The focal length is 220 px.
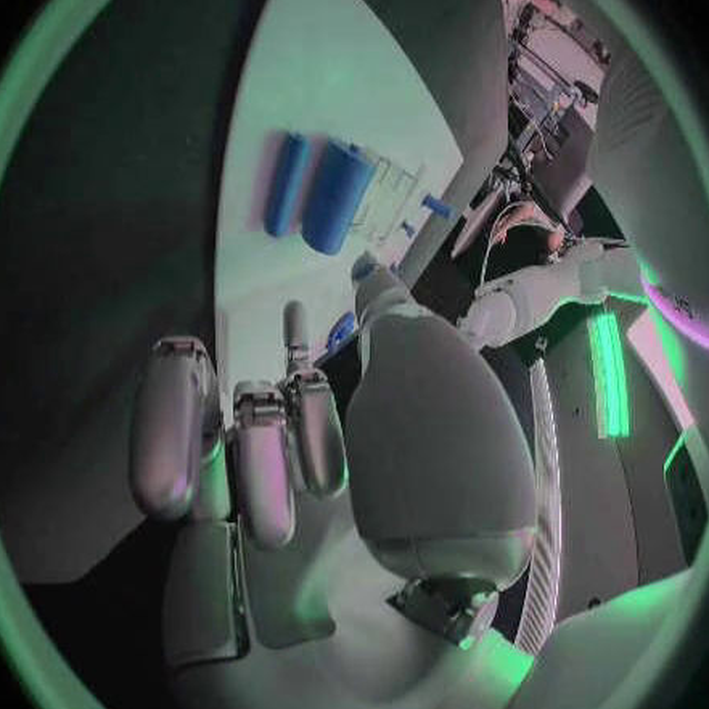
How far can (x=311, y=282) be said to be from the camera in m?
0.222

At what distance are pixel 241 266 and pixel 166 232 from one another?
2.27 inches

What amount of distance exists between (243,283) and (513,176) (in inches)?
40.34

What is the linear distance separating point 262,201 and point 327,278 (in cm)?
13.5

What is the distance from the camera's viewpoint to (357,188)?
0.401 ft

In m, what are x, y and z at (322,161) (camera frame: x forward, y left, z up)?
(0.122, 0.021, 0.103)

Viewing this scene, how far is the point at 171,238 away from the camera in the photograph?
81 millimetres

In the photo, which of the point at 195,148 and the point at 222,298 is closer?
the point at 195,148

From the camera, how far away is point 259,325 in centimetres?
19.6

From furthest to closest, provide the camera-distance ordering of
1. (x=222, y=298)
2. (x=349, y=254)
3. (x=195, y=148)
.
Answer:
(x=349, y=254) → (x=222, y=298) → (x=195, y=148)

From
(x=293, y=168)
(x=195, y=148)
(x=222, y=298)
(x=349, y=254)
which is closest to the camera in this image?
(x=195, y=148)

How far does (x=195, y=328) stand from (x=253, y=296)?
5.0 cm

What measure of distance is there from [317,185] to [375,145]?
0.064 metres

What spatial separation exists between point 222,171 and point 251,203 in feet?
0.085

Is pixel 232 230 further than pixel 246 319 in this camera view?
No

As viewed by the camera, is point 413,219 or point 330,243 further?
point 413,219

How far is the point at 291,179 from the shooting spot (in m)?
0.099

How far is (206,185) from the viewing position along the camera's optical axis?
0.265 ft

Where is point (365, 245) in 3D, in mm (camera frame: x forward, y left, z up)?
(256, -14, 108)

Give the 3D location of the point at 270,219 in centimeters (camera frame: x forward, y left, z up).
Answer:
(11.2, 4.8, 6.4)

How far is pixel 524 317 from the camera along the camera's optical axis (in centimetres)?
37.5

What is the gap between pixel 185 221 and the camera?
3.25 inches

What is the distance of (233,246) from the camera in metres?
0.117
